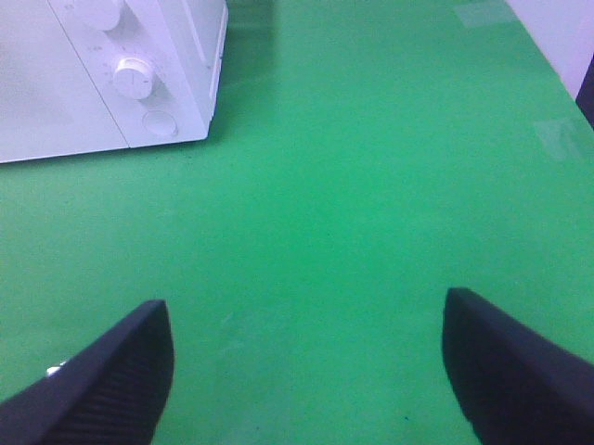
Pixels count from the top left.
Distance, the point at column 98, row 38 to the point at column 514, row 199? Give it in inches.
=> 16.8 inches
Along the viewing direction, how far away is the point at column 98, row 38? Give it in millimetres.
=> 439 millimetres
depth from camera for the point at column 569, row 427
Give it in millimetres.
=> 73 millimetres
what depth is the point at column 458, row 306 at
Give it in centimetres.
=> 11.8 centimetres
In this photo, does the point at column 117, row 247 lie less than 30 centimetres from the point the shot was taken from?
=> No
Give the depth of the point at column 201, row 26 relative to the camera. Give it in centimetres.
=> 52.6 centimetres
